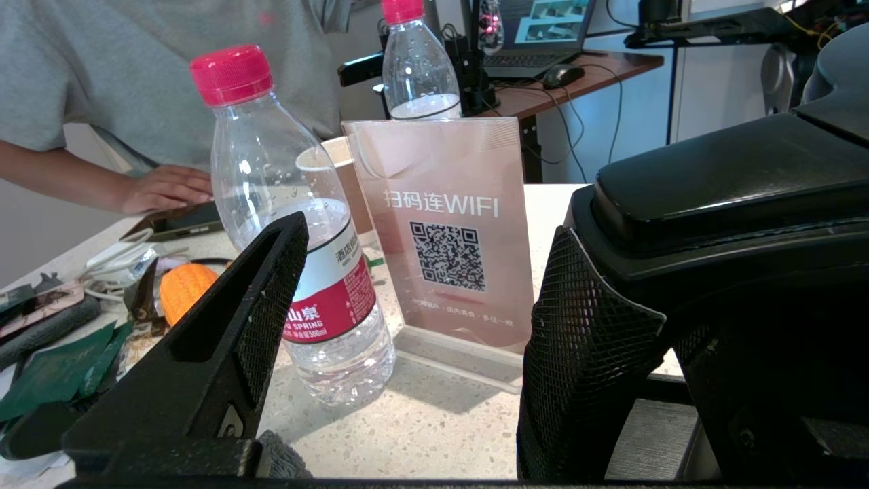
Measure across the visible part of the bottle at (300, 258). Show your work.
True span ≈ 20.6 cm
Opposite edges: (227, 48), (351, 404)
Span in the image = √((351 − 227)² + (404 − 48)²) = 377 px
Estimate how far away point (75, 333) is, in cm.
40.8
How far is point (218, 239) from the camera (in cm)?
53.1
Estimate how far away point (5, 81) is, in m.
0.57
